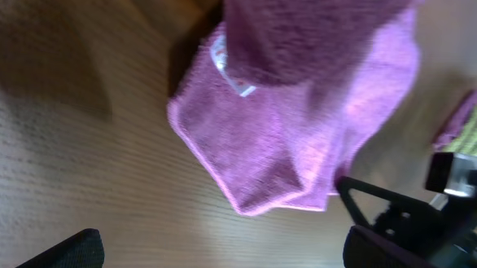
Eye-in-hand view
Operator: Where along the depth axis is the cloth near 324,52, counting from the camera? Tell me briefly.
Robot: Roughly 3.4 inches.
Operator: To aim at the cloth near 324,52, must I shift up or down in what my camera sees? Tell me briefly.
Robot: Move up in the image.
Operator: How far does the cloth near 324,52 sit to either side of the jaws? Tell me briefly.
Robot: Estimate: 1.4 inches right.
